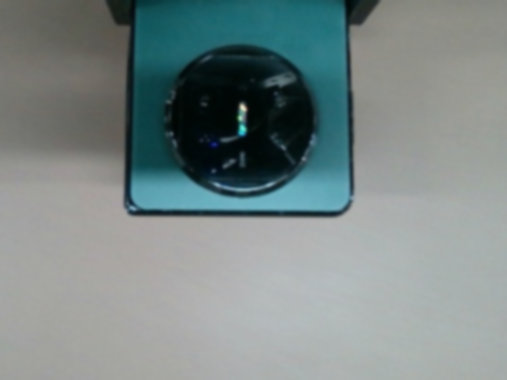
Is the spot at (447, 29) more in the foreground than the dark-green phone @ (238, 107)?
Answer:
No.
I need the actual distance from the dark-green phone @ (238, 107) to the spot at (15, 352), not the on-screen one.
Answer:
Around 6.5 inches.
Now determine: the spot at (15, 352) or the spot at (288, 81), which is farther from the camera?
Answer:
The spot at (15, 352).
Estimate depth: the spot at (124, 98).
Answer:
Around 8.2 inches.
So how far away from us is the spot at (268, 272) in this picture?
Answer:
Around 8.2 inches.
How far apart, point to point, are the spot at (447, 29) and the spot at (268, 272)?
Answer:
Around 6.0 inches.
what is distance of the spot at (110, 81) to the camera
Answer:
Around 8.2 inches.
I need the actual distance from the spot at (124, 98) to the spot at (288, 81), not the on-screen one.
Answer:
Around 4.2 inches.
